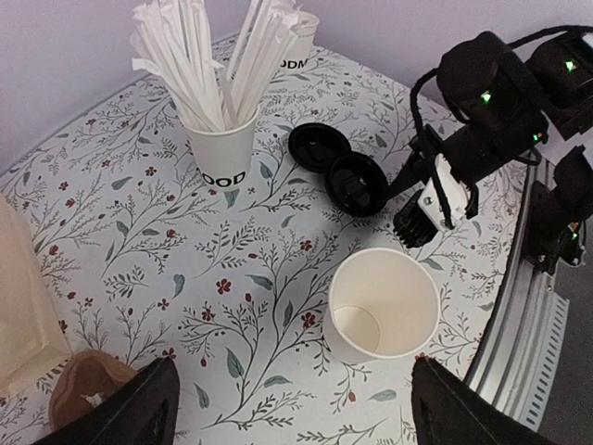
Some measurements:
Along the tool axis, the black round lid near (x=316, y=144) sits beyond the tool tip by 38.8 centimetres.
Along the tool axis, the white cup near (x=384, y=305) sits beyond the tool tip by 16.9 centimetres.
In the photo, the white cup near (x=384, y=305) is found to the right of the gripper.
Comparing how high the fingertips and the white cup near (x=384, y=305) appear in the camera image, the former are lower.
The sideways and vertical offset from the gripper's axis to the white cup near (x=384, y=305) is 8.8 centimetres to the right and 11.9 centimetres down.
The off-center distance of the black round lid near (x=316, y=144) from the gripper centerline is 3.1 centimetres to the right.
